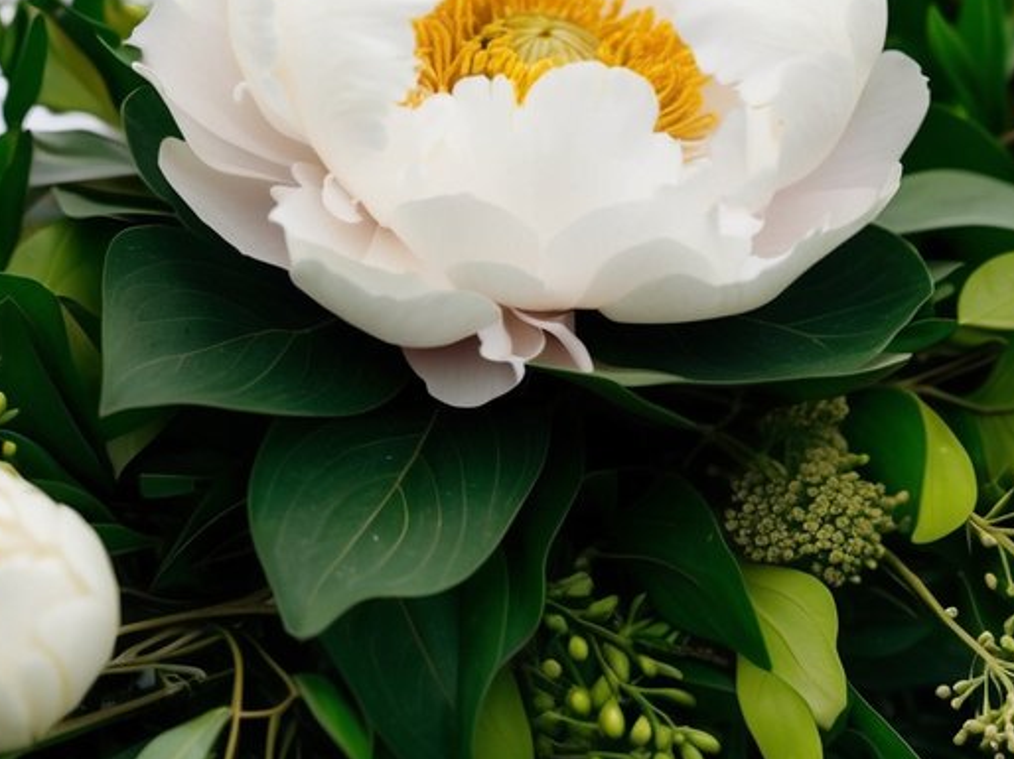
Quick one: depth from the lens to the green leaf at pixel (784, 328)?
~26.0 inches
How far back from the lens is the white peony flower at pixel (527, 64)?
~26.4 inches
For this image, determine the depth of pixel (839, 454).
~26.6 inches
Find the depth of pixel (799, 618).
~25.9 inches
